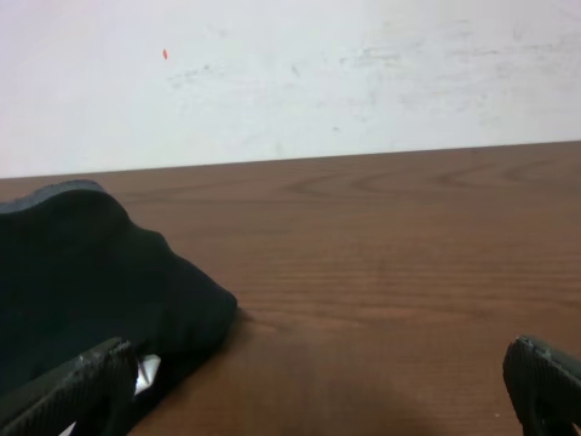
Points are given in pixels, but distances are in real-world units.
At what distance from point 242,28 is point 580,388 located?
21.74 inches

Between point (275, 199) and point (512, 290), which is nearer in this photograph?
point (512, 290)

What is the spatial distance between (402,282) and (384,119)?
0.306 meters

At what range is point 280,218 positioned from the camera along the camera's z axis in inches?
18.44

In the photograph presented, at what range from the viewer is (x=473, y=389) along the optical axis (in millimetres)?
255

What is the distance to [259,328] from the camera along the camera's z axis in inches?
12.84

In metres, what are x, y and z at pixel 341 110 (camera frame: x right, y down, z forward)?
(0.076, -0.157, 0.573)

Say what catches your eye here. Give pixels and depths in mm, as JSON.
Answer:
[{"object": "plain white wall", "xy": [418, 73], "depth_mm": 538}]

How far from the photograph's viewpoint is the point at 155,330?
0.734 feet

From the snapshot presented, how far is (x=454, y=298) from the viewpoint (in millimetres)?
327

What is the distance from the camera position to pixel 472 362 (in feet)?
0.893

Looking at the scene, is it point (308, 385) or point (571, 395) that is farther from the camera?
point (308, 385)

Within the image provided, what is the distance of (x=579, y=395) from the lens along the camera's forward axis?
0.066 m

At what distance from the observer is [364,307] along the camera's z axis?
33.3cm

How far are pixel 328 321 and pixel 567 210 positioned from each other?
31.3cm

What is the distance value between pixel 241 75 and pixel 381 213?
0.926 ft

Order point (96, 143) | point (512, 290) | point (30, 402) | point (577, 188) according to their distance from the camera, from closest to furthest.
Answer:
point (30, 402), point (512, 290), point (577, 188), point (96, 143)

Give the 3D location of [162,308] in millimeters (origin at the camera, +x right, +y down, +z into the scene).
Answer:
(-74, 53, 235)
